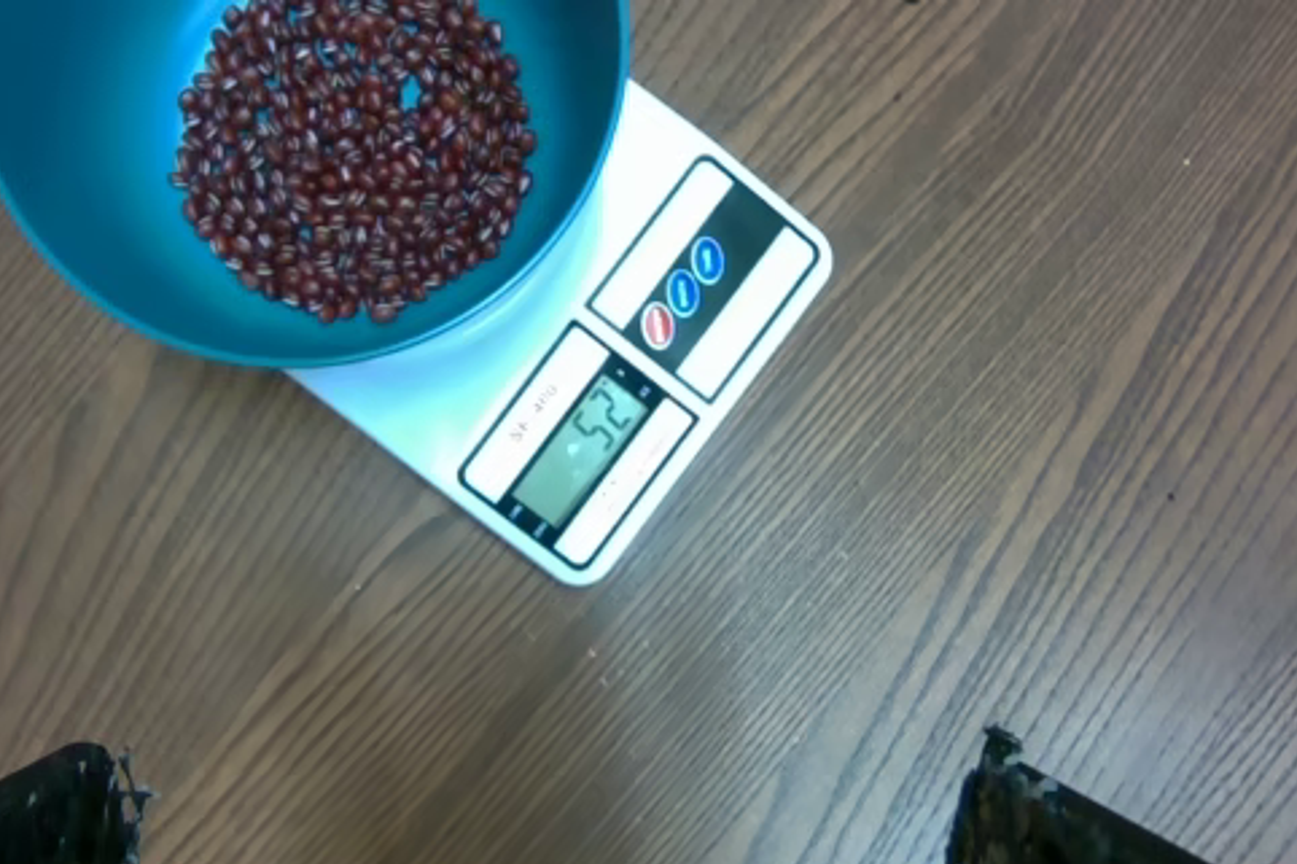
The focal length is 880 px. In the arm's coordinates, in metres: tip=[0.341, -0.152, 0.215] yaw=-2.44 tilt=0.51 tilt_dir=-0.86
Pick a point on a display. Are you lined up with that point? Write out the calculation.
Display: pixel (598, 429)
Where the gripper would land: (551, 613)
Offset right in the image ≈ 0.016 m
Offset up in the image ≈ 0.064 m
Image right, in the arm's axes = (cos(yaw), sin(yaw)) = (cos(-2.44), sin(-2.44)) = (-0.764, -0.645)
Image up, in the arm's axes = (-sin(yaw), cos(yaw)) = (0.645, -0.764)
Move = offset right * image right + offset up * image up = 0.016 * (-0.764, -0.645) + 0.064 * (0.645, -0.764) = (0.029, -0.059) m
New position = tip + move = (0.341, -0.152) + (0.029, -0.059) = (0.370, -0.211) m
Length of the move = sqrt(0.029^2 + (-0.059)^2) = 0.066 m
Lined up (within 0.02 m)? 0.066 >= 0.02, so no
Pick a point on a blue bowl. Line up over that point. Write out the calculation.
Blue bowl: pixel (79, 65)
Where the gripper would land: (551, 613)
Offset right in the image ≈ -0.139 m
Offset up in the image ≈ 0.163 m
Image right, in the arm's axes = (cos(yaw), sin(yaw)) = (cos(-2.44), sin(-2.44)) = (-0.764, -0.645)
Image up, in the arm's axes = (-sin(yaw), cos(yaw)) = (0.645, -0.764)
Move = offset right * image right + offset up * image up = -0.139 * (-0.764, -0.645) + 0.163 * (0.645, -0.764) = (0.211, -0.035) m
New position = tip + move = (0.341, -0.152) + (0.211, -0.035) = (0.552, -0.187) m
Length of the move = sqrt(0.211^2 + (-0.035)^2) = 0.214 m
Already lined up (within 0.02 m)? 0.214 >= 0.02, so no
